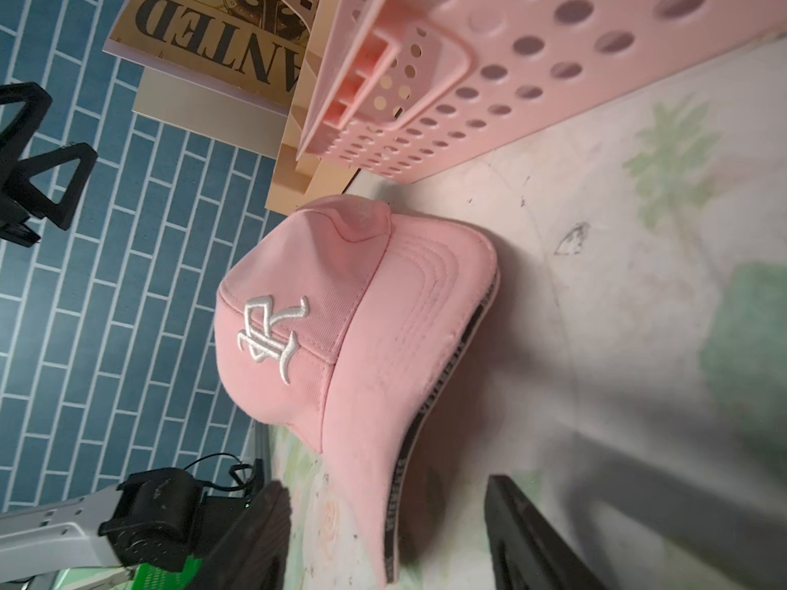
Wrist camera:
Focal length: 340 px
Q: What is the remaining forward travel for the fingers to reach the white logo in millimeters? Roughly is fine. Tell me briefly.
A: Something like 91 mm.
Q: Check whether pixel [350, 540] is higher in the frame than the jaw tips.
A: No.
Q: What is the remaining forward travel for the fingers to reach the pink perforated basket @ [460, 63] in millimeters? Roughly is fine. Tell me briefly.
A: Something like 60 mm.
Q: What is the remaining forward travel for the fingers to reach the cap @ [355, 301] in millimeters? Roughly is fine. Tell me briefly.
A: Something like 96 mm.
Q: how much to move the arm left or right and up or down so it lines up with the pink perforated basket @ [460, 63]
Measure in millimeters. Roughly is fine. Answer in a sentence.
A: Slide 24 mm to the right and 100 mm up.
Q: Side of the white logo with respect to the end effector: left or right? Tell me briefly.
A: Left.
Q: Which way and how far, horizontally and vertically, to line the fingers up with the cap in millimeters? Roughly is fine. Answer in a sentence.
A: Slide 13 mm to the left and 5 mm up.
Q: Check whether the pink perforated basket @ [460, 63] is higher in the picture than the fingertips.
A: Yes.
